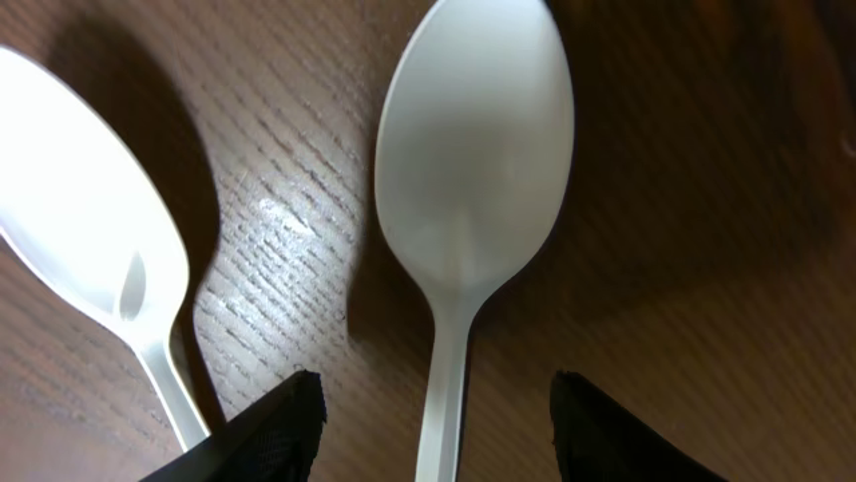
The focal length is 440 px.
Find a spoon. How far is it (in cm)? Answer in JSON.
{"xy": [476, 118], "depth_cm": 8.4}
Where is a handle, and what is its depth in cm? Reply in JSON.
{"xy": [444, 399], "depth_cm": 11.7}
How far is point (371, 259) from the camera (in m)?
0.10
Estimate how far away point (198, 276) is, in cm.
10.6
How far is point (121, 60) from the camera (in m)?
0.09
